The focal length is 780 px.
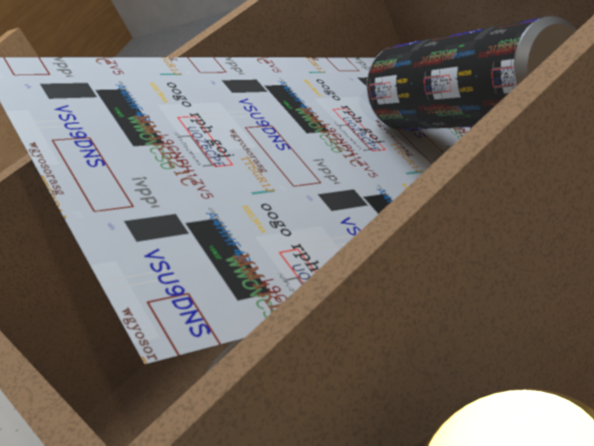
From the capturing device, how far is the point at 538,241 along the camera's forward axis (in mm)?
322

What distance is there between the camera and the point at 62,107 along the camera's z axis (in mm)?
396

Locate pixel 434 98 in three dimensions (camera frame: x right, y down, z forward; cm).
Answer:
(7.6, -6.9, 42.7)

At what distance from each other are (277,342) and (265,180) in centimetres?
16.6

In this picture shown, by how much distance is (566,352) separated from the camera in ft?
1.162

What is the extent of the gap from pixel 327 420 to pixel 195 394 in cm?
5.1

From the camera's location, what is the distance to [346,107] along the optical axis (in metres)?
0.494

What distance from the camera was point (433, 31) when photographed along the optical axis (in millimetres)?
593

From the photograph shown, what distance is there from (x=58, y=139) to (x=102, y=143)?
0.021 m

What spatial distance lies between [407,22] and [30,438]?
41.5 centimetres

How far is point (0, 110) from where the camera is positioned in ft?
3.030

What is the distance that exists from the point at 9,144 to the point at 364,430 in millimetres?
760

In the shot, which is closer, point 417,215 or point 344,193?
point 417,215

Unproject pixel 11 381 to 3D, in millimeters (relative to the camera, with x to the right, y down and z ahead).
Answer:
(-107, 59, 295)

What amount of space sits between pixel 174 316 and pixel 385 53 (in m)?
0.239

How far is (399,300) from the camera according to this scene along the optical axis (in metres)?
0.279

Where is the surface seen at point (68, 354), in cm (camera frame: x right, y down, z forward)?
(-15.1, 8.7, 52.2)

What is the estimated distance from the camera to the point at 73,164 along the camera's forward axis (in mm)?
364

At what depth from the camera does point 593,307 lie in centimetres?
36.0
